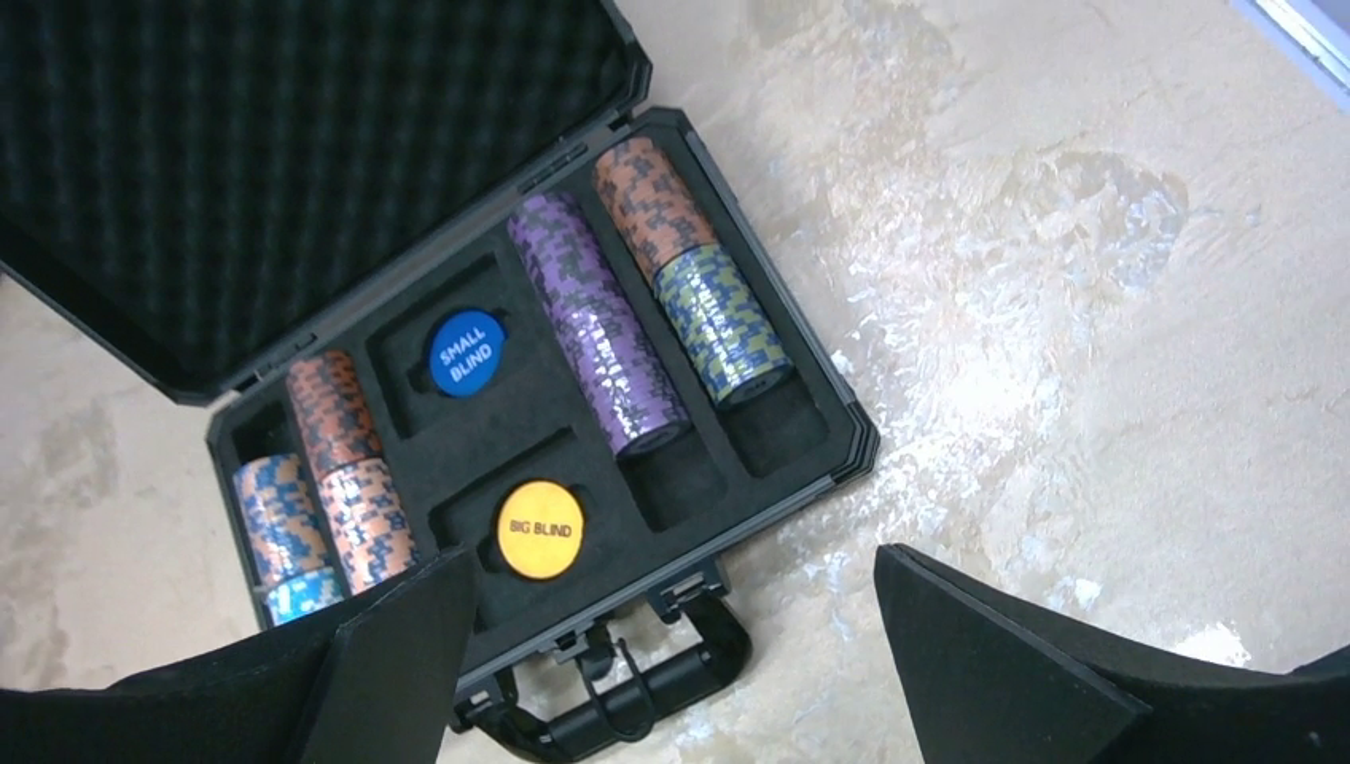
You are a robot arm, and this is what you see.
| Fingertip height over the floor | 0.209 metres. |
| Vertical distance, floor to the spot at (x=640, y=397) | 0.068 metres. |
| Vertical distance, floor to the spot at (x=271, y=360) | 0.054 metres. |
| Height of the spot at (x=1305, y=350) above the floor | 0.000 metres. |
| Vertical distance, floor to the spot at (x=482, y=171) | 0.055 metres. |
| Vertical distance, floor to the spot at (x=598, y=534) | 0.041 metres. |
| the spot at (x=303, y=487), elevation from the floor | 0.055 metres. |
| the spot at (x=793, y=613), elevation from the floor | 0.000 metres. |
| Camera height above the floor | 0.352 metres. |
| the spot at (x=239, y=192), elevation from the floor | 0.097 metres. |
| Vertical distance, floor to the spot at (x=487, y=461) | 0.053 metres. |
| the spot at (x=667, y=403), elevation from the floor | 0.063 metres. |
